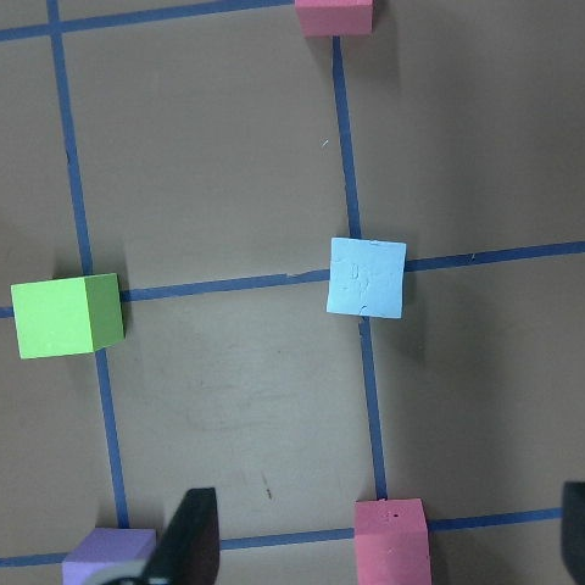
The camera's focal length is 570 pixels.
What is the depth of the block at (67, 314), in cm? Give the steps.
Actual size ≈ 5.9 cm
Edges: (63, 280), (72, 354)
Apparent size = √((72 − 63)² + (354 − 280)²) = 75 px
Distance = focal length × actual size ÷ apparent size = 570 × 5.9 ÷ 75 = 44.8 cm
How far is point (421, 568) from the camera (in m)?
0.46
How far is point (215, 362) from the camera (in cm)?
50.3
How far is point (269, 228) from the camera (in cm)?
49.3
